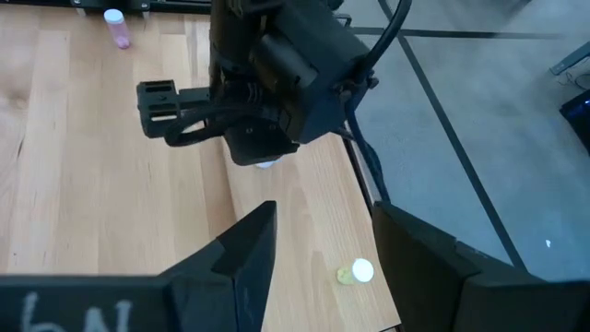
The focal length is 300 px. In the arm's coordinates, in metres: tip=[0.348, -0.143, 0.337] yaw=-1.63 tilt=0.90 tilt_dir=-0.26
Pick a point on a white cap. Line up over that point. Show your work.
White cap: pixel (355, 271)
Where the gripper would land: (239, 298)
Offset right in the image ≈ 0.123 m
Offset up in the image ≈ 0.022 m
Image right, in the arm's axes = (cos(yaw), sin(yaw)) = (cos(-1.63), sin(-1.63)) = (-0.059, -0.998)
Image up, in the arm's axes = (-sin(yaw), cos(yaw)) = (0.998, -0.059)
Move = offset right × image right + offset up × image up = 0.123 × (-0.059, -0.998) + 0.022 × (0.998, -0.059) = (0.015, -0.124) m
New position = tip + move = (0.348, -0.143) + (0.015, -0.124) = (0.363, -0.267) m
Length of the move = √(0.015² + (-0.124)²) = 0.125 m
Lined up already (within 0.02 m)? 0.125 ≥ 0.02, so no
